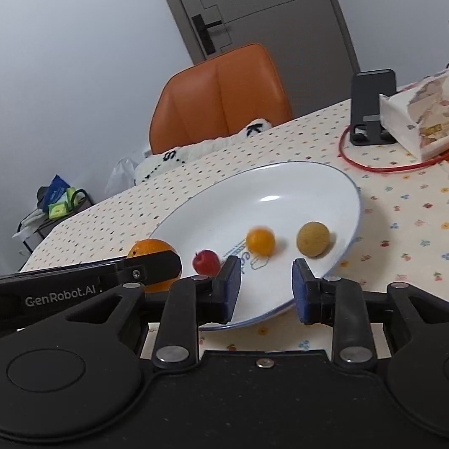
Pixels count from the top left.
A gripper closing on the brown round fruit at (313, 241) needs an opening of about 2.7 centimeters.
